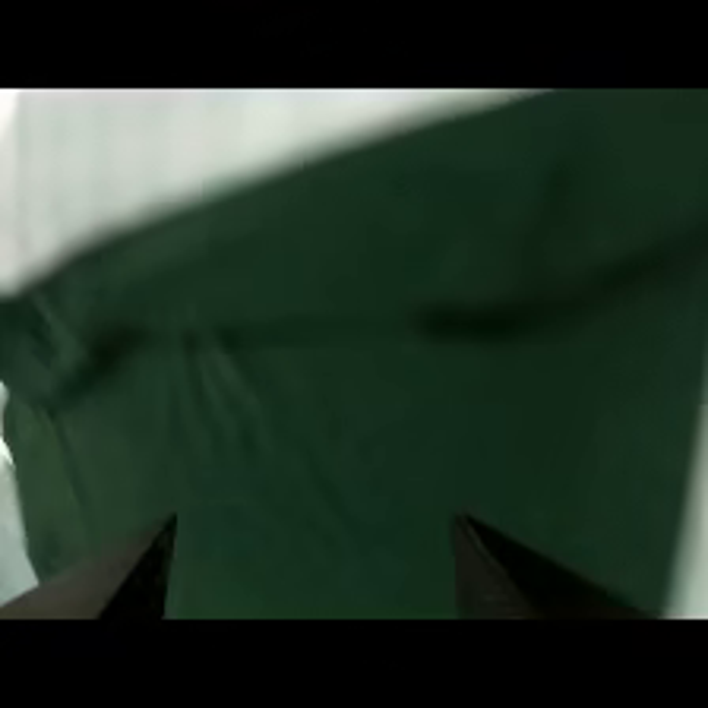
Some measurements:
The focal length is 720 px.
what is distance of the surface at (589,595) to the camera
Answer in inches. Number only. 5.6
